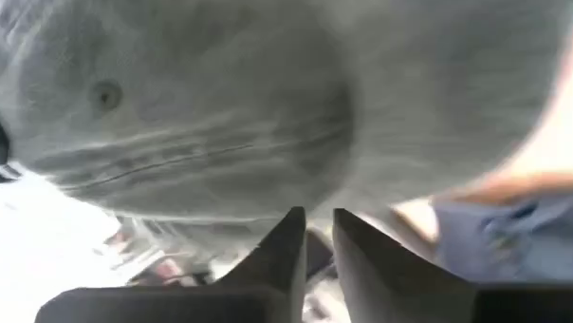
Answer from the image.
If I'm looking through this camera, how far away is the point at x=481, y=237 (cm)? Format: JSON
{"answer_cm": 42.0}
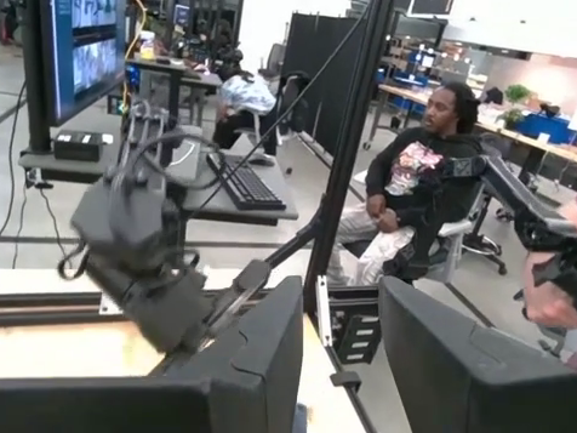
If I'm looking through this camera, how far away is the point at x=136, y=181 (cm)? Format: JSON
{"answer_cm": 34.9}
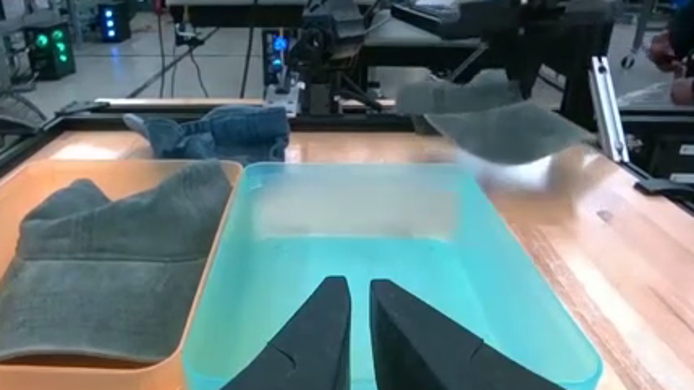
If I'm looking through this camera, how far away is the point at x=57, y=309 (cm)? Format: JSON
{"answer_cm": 28.2}
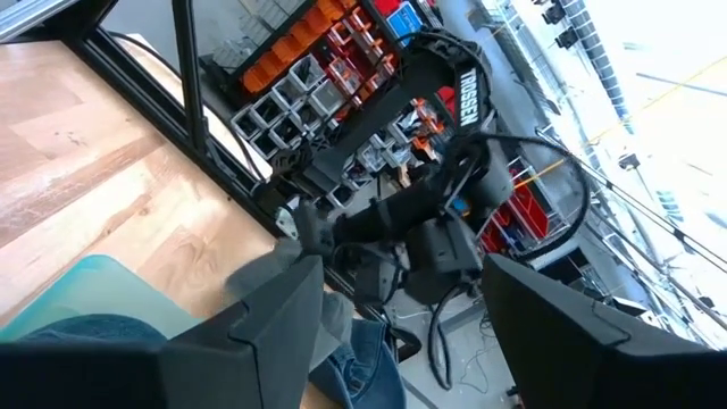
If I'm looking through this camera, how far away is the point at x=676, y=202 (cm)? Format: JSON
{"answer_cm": 406.8}
